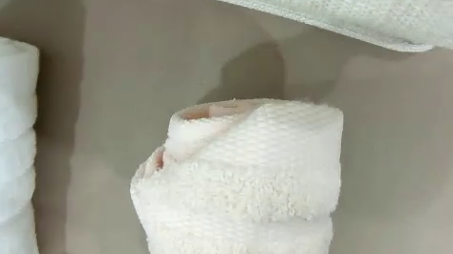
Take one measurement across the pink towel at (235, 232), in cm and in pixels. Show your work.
True size ≈ 5.9 cm
Edges: (144, 229), (332, 236)
Size in pixels = √((332 - 144)² + (236 - 229)²) = 188 px
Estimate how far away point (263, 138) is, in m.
0.091
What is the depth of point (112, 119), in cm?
16.3
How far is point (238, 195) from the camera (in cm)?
9.1
